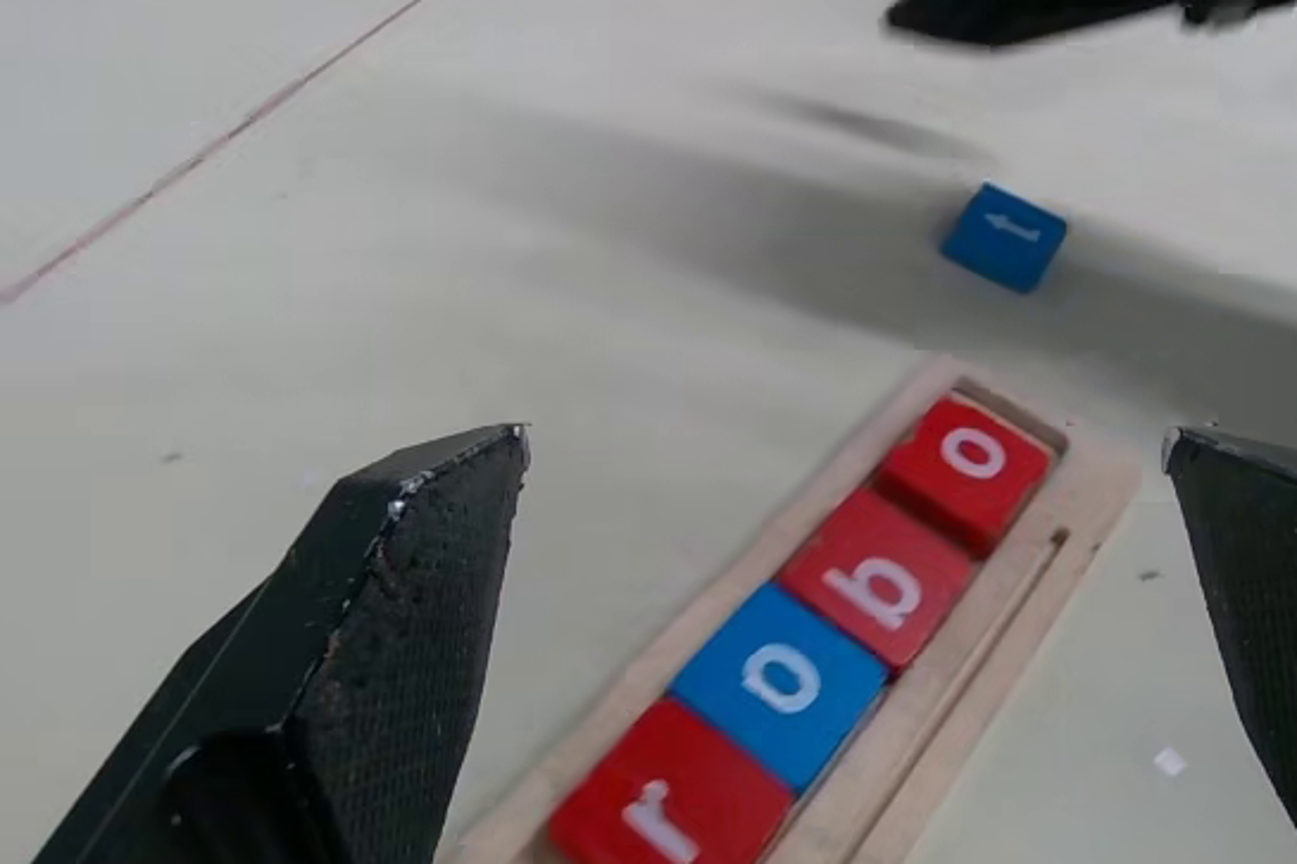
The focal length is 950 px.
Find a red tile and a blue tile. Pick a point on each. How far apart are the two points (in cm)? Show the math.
Red tile: at (674, 817), depth: about 15.6 cm
Blue tile: at (779, 679), depth: about 17.5 cm
Gap in the image plane: about 2.5 cm
Depth gap = 17.5 - 15.6 = 1.9 cm
Straight-line distance = sqrt(gap in the image plane^2 + depth gap^2) = sqrt(2.5^2 + 1.9^2) = 3.1 cm
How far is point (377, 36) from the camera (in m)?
0.306
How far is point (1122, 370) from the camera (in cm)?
25.5
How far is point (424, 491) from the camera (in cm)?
7.7
